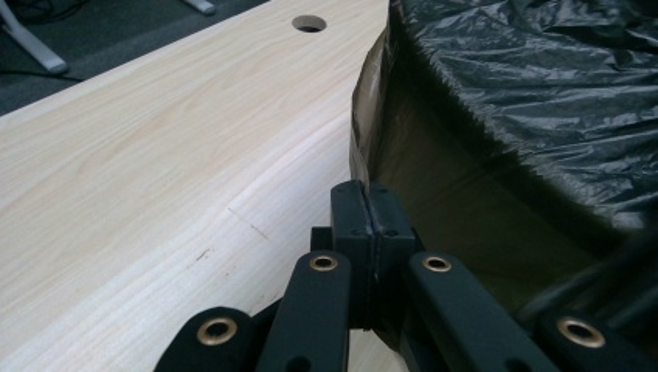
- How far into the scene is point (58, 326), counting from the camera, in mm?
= 224
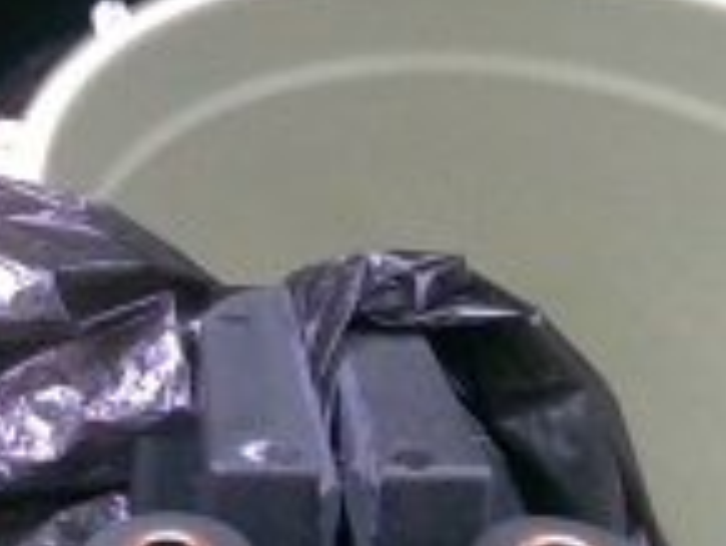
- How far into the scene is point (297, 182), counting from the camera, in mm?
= 314
